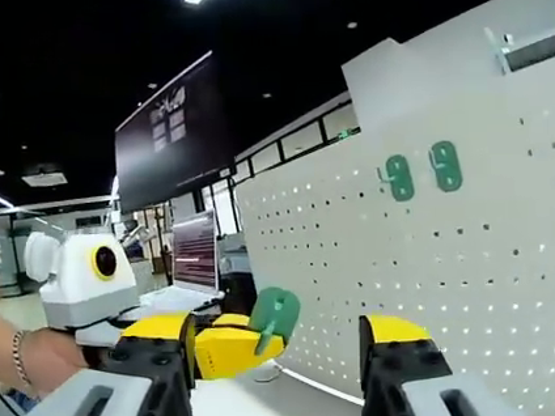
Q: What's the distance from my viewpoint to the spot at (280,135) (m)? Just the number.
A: 4.458
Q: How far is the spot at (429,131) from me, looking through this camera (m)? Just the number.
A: 0.218
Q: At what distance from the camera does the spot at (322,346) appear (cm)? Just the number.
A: 37.8
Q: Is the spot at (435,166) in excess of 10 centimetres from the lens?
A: Yes.
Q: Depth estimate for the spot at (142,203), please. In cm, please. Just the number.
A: 86.8
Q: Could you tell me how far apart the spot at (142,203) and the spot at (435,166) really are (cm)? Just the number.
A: 88.7
